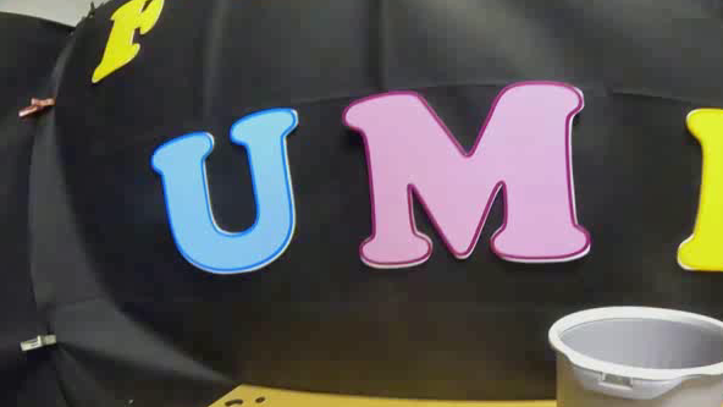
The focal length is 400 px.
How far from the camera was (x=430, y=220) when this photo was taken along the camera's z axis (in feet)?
1.897

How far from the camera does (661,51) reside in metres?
0.445

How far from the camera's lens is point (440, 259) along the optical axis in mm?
580

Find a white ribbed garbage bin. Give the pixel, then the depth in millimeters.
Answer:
(644, 399), 209 millimeters

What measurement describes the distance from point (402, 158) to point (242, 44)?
0.400 metres

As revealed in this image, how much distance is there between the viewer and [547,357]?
540mm

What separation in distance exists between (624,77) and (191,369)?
104.5 cm

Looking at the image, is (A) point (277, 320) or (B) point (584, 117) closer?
(B) point (584, 117)

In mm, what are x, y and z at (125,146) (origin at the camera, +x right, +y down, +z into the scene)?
(-521, -180, 749)

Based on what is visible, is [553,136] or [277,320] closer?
[553,136]

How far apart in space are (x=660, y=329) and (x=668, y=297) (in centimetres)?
15.6

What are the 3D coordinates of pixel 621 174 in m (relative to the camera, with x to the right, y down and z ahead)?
(0.367, -0.072, 0.483)

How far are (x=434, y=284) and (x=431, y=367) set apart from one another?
177mm

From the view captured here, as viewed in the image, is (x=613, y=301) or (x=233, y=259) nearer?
(x=613, y=301)

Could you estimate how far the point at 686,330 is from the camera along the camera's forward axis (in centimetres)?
32.3

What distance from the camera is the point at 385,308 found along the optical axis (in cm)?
61.8

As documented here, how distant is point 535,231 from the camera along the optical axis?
1.735 ft

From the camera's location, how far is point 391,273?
1.992 feet
